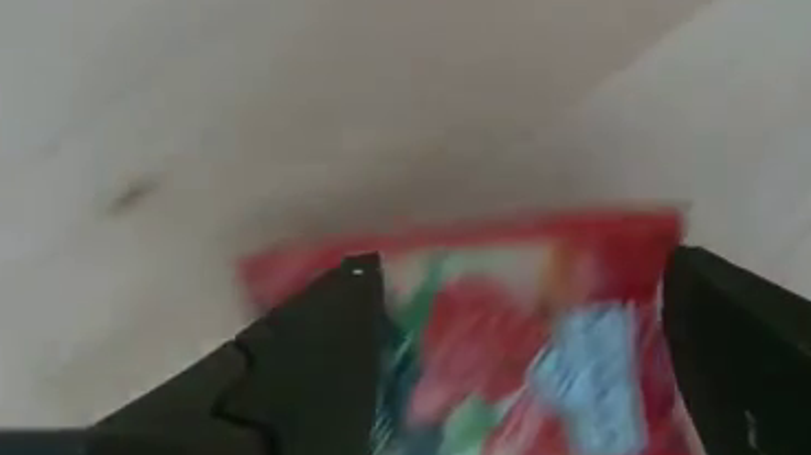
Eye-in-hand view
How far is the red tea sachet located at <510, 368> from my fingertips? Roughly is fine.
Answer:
Approximately 1 in
